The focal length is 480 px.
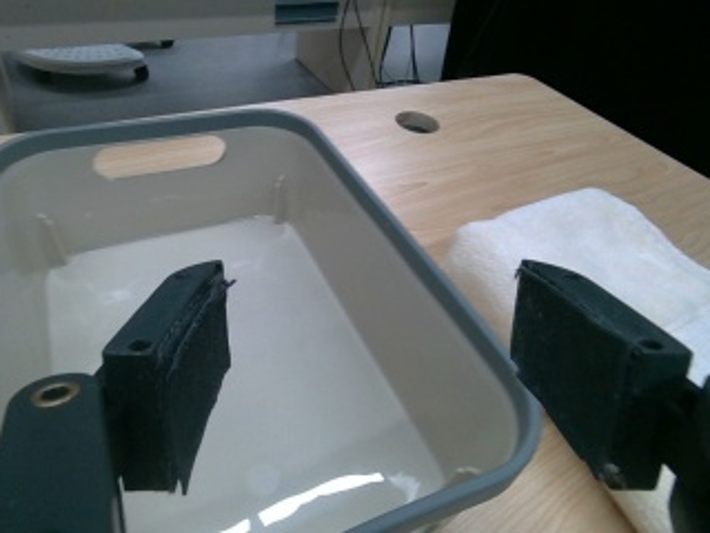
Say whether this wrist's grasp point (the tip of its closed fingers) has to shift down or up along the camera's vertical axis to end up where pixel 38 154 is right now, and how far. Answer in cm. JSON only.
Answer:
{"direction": "up", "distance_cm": 7.2}

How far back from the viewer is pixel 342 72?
177.2 centimetres

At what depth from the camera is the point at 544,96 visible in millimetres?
644

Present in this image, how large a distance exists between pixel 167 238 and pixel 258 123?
0.346 ft

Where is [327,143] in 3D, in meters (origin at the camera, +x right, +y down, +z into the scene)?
(-0.018, -0.078, 0.302)

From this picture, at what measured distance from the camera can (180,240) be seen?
1.112 ft

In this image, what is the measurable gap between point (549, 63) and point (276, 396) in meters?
1.29

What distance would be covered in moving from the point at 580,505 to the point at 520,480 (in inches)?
1.18

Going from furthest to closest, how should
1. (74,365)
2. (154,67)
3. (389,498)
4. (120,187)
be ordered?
1. (154,67)
2. (120,187)
3. (74,365)
4. (389,498)

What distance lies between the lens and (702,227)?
1.518 ft

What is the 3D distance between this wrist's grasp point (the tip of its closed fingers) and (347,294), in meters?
0.20

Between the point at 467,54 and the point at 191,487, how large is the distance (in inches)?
60.94

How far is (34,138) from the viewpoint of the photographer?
0.854ft

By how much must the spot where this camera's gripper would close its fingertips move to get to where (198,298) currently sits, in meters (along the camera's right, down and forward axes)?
(-0.030, -0.001, -0.030)

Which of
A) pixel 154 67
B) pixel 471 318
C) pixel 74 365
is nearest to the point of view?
pixel 471 318

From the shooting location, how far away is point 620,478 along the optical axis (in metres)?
0.07

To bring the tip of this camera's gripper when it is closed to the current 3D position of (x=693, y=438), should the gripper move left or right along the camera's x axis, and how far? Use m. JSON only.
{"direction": "right", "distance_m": 0.042}

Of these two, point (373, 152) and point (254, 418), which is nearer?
point (254, 418)

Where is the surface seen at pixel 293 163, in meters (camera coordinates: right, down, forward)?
(-0.043, -0.073, 0.335)

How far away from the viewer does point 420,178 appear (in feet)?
1.49

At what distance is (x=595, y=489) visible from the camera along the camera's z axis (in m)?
0.26

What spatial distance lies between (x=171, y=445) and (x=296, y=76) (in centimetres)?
202.2

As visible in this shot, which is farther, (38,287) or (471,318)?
(38,287)

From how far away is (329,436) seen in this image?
252 millimetres

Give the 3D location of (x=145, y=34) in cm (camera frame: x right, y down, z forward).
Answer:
(-55.9, -61.9, 123.4)

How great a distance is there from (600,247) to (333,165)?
0.19m

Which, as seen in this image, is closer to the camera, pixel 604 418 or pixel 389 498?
pixel 604 418
